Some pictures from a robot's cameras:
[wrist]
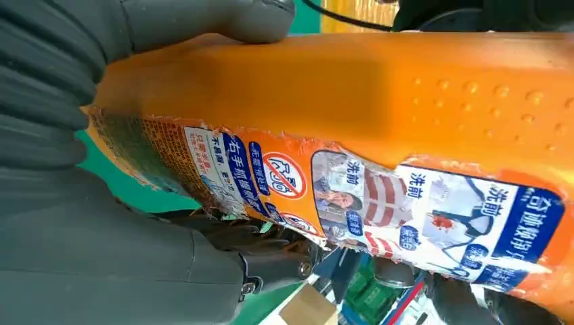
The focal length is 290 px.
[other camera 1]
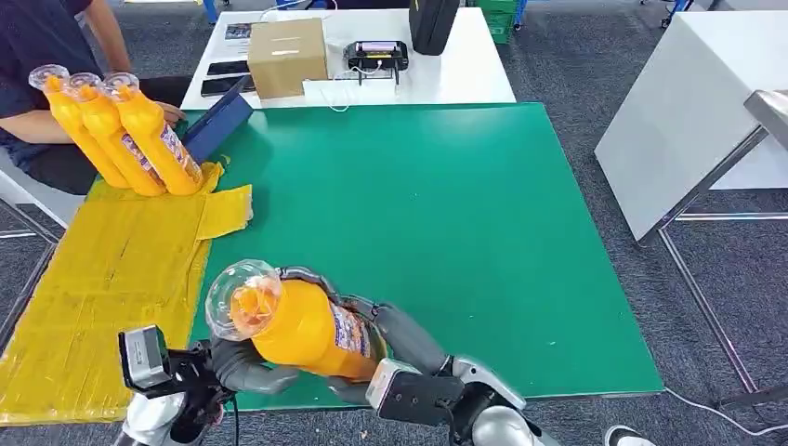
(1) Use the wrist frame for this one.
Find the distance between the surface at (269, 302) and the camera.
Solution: The surface at (269, 302) lies at roughly 0.805m from the camera.
